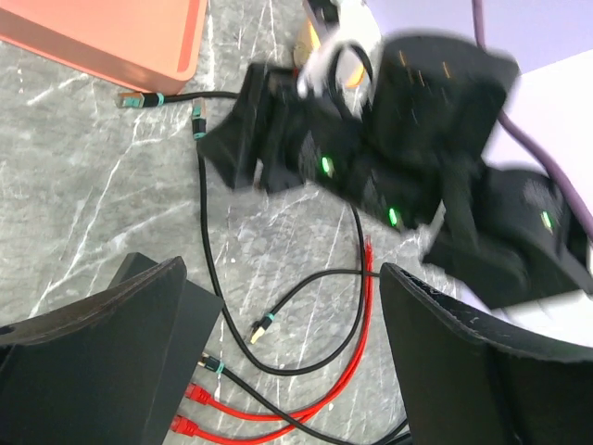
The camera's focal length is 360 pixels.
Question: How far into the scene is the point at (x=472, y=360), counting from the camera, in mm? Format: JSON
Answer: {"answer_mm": 71}

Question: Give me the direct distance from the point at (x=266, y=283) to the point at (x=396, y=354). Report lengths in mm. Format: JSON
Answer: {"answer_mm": 315}

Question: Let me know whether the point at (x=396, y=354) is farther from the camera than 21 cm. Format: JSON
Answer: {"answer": false}

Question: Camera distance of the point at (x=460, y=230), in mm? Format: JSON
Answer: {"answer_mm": 200}

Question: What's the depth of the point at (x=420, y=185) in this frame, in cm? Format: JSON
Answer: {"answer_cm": 22.0}

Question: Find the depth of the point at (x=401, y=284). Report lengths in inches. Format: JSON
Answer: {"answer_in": 4.6}

